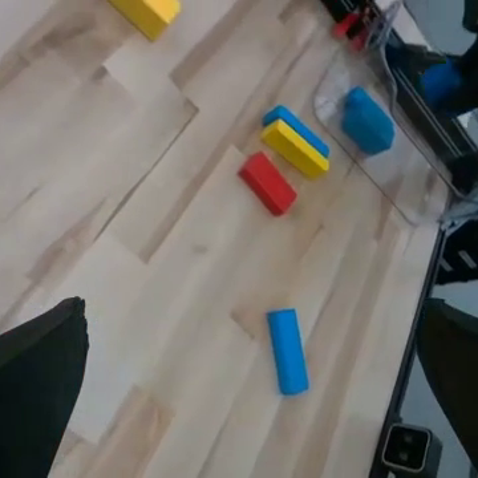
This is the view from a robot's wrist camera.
Which side of the blue block seen at 290,360 is its near side to the gripper, right or left, as the camera sees it?
left
Suppose the image is mirrored top-to-bottom; is the red block seen at 260,174 then positioned lower in it than the blue block seen at 290,360?
yes
